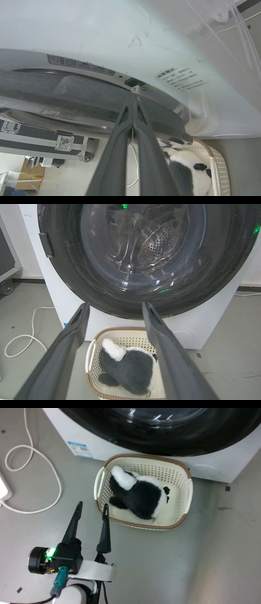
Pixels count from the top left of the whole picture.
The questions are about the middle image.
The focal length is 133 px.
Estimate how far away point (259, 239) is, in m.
0.294
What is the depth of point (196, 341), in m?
0.537
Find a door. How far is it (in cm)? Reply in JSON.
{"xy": [69, 271], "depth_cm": 37.4}
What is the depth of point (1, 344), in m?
0.662
